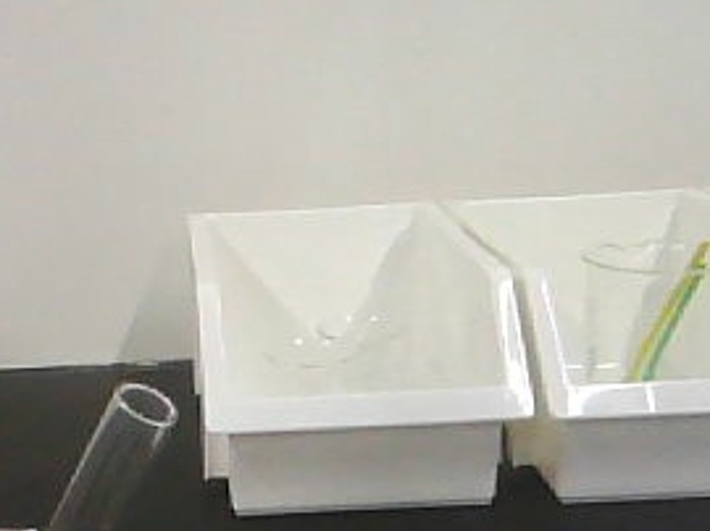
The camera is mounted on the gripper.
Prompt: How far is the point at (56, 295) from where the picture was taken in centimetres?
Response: Looking through the camera, the point at (56, 295) is about 86 centimeters away.

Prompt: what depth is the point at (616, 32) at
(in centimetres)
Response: The distance from the camera to the point at (616, 32) is 87 centimeters.

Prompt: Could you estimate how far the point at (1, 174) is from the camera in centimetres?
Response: Seen from the camera, the point at (1, 174) lies at a depth of 84 centimeters.

